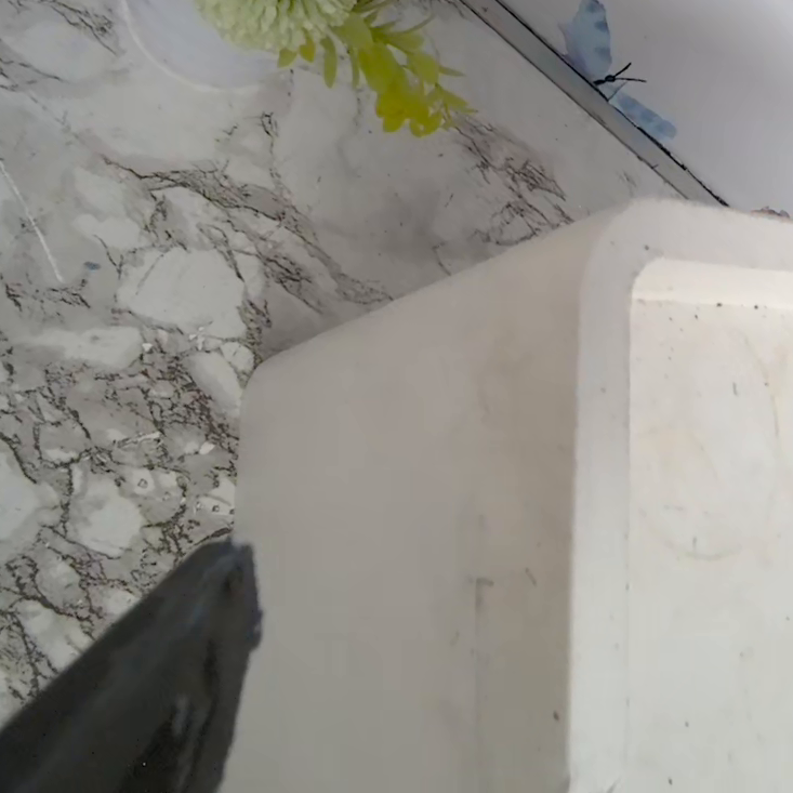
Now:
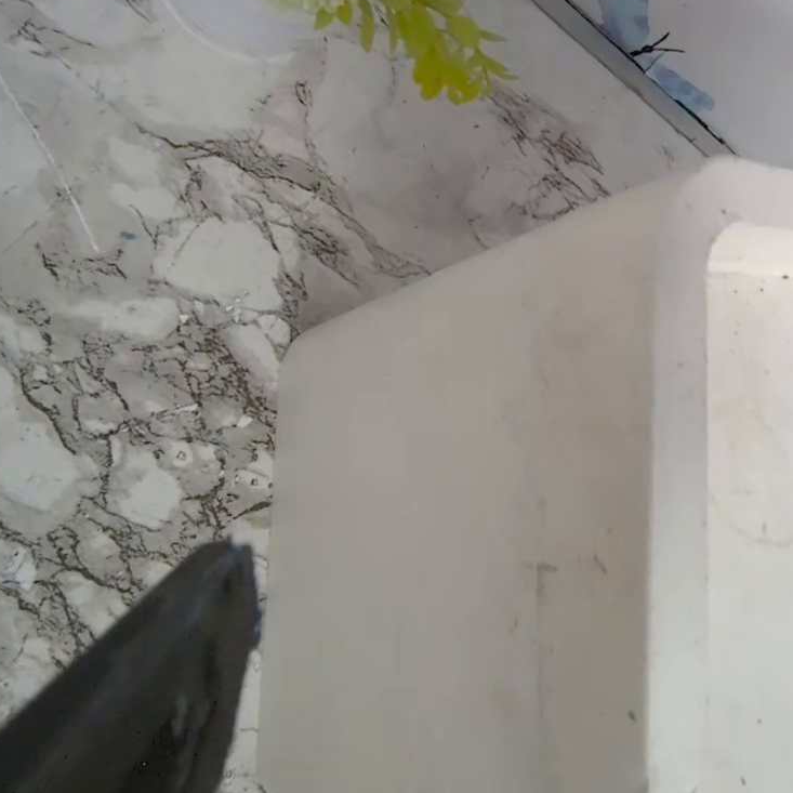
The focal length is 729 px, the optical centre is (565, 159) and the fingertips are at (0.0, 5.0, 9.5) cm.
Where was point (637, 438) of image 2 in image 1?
[563, 459]
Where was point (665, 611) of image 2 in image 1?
[587, 619]
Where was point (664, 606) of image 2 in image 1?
[586, 614]
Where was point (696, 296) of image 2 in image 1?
[620, 327]
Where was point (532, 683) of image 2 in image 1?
[471, 691]
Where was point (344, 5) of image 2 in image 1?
[306, 44]
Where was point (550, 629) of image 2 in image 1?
[486, 639]
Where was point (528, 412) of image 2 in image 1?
[470, 435]
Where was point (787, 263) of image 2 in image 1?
[719, 292]
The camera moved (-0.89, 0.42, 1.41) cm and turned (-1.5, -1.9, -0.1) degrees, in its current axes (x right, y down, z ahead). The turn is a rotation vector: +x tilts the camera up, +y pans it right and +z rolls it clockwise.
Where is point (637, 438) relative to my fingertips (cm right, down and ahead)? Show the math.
Match in image 1: (563, 459)
Lens distortion: small
Without the rotation = (563, 459) rotated by (1.5, 1.9, 0.1) degrees = (587, 437)
Shift in x = 587 − 637 = -50 px
Pixels from centre = 587 − 565 = 22 px
Depth = (focal length × move right − pixels from centre × move ahead) ÷ shift = (729 × (-0.89) − 22 × 1.41) ÷ (-50) = (-648.81 − 31.02) ÷ (-50) = -679.83 ÷ (-50) = 13.6 cm
Right of the camera ≈ 1.3 cm
Down from the camera ≈ 4.9 cm
Offset = (right, down, depth) − fingertips = (1.3, 4.9, 13.6) − (0.0, 5.0, 9.5) = (1.3, -0.1, 4.1) cm
Between the fingers? no
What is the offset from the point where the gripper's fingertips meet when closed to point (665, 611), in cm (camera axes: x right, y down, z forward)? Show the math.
Match in image 1: (587, 619)
Lens distortion: small
Without the rotation = (587, 619) rotated by (1.5, 1.9, 0.1) degrees = (610, 593)
Shift in x = 610 − 665 = -55 px
Pixels from centre = 610 − 565 = 45 px
Depth = (focal length × move right − pixels from centre × move ahead) ÷ shift = (729 × (-0.89) − 45 × 1.41) ÷ (-55) = (-648.81 − 63.45) ÷ (-55) = -712.26 ÷ (-55) = 13.0 cm
Right of the camera ≈ 1.8 cm
Down from the camera ≈ 7.6 cm
Offset = (right, down, depth) − fingertips = (1.8, 7.6, 13.0) − (0.0, 5.0, 9.5) = (1.8, 2.6, 3.5) cm
Between the fingers? no
